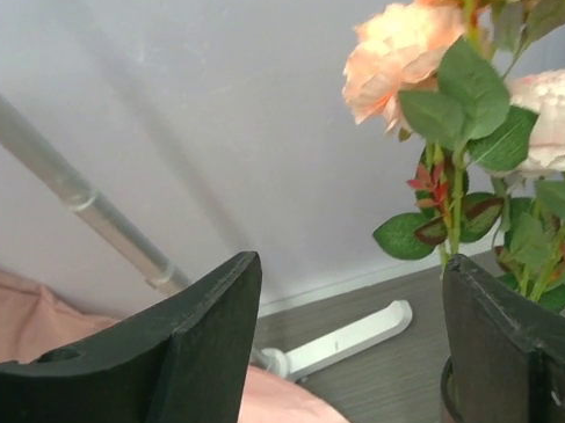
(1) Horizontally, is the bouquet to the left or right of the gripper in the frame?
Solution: right
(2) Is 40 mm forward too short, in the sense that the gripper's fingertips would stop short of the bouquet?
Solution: Yes
